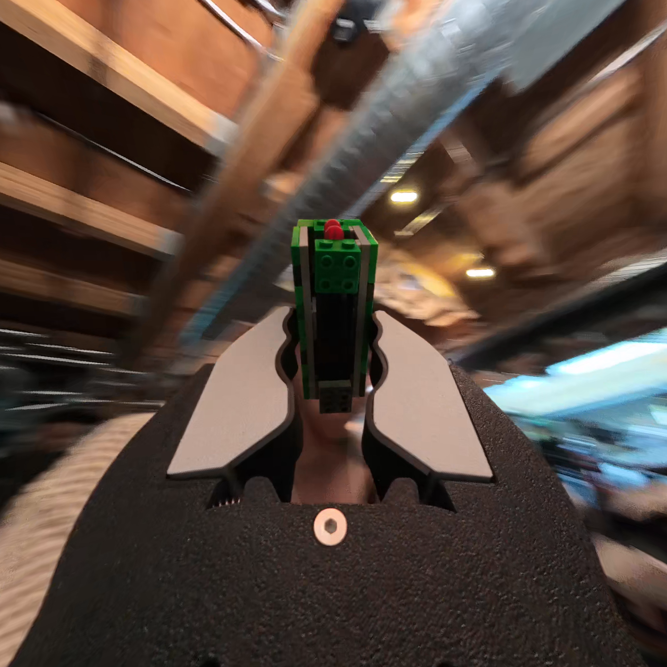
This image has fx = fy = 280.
<question>Can you tell if point (589, 171) is more than 5 meters away from the camera? Return JSON.</question>
<answer>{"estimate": false}</answer>
<question>Need the camera-distance difference: point (363, 218) minus point (67, 54). (in metres) Return JSON.</question>
<answer>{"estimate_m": 1.60}</answer>
<question>Depth difference? point (60, 390) vs. point (365, 41). (in metres) Return JSON.</question>
<answer>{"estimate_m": 2.05}</answer>
<question>depth from camera for point (646, 245)
(in metres) Return JSON.</question>
<answer>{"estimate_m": 3.82}</answer>
<question>Along the viewing direction, how far away is point (548, 284) (metres)? Return JSON.</question>
<answer>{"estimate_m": 4.57}</answer>
